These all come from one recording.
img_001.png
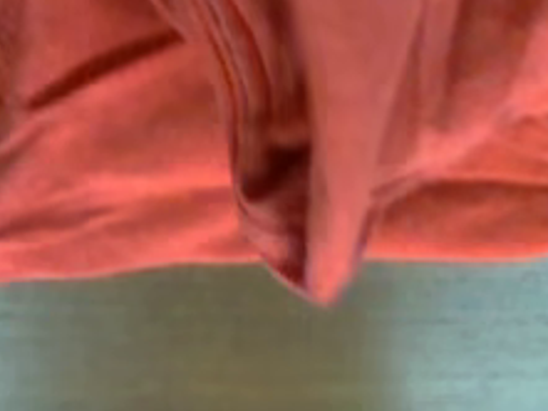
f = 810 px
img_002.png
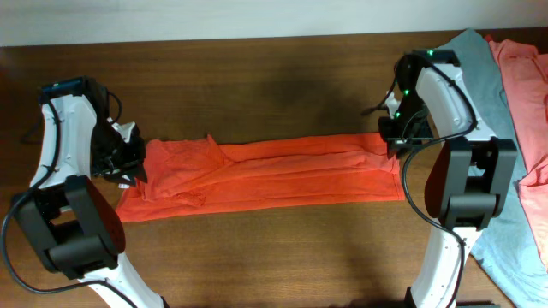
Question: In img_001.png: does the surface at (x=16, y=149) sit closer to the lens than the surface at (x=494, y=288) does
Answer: yes

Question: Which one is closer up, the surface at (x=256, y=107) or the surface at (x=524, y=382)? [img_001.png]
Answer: surface at (x=256, y=107)

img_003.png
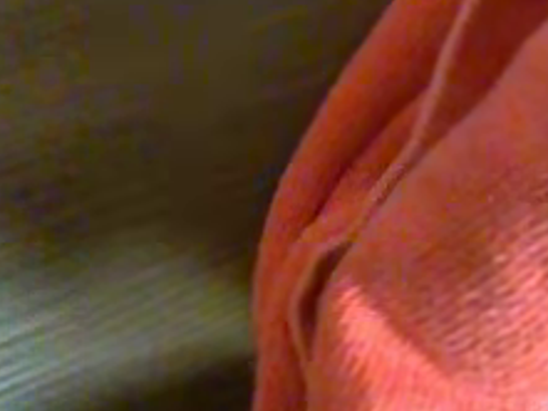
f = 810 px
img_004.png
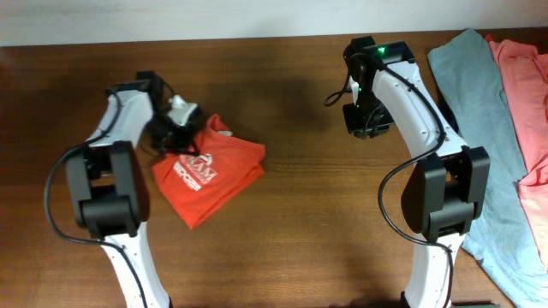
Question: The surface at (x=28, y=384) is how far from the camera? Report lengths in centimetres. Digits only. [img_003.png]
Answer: 9.4

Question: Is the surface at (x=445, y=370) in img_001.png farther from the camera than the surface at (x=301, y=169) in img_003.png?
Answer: yes

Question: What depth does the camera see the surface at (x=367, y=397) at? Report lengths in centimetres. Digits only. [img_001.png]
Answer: 25.9

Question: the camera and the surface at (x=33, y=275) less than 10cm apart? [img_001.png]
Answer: no

